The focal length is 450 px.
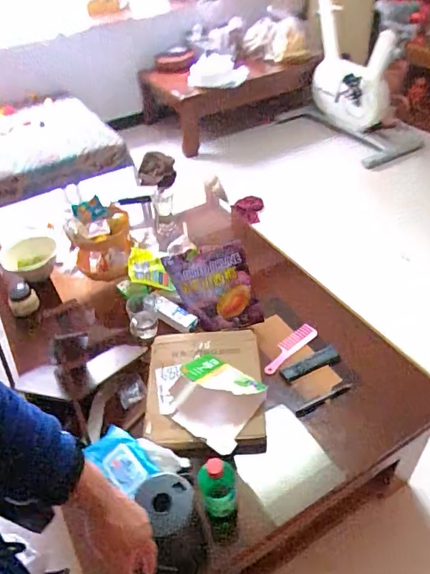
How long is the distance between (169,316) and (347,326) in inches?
21.59

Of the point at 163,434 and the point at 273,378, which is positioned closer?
the point at 163,434

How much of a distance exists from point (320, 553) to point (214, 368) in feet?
3.276

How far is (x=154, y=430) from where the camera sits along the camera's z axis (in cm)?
107.9

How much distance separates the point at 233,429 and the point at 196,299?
1.451 feet

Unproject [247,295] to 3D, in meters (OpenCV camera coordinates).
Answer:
(0.094, 0.024, 1.308)

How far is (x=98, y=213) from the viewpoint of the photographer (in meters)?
1.606

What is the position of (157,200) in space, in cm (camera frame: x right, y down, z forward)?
(-24.4, -37.1, 191.8)

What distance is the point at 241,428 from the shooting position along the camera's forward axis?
103.6 centimetres

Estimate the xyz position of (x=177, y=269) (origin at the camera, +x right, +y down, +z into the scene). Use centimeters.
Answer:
(-11.5, -5.3, 136.8)

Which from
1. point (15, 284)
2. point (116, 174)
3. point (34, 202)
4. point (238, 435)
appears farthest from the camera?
point (116, 174)

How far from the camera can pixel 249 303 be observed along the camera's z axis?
1.317 m

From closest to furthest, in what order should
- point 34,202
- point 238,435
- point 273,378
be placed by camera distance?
point 238,435
point 273,378
point 34,202

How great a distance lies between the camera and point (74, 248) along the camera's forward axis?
175.9 centimetres

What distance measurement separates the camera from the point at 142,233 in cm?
183.5

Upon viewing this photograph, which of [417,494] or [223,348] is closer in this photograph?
[223,348]

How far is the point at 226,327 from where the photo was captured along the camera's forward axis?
1.335 m

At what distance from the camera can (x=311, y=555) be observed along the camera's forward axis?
163.7cm

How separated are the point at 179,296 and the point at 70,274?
1.612 feet

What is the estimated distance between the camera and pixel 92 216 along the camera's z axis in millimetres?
1615

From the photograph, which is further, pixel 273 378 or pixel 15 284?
pixel 15 284

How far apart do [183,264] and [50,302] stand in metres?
0.563

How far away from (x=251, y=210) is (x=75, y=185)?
3.559 feet
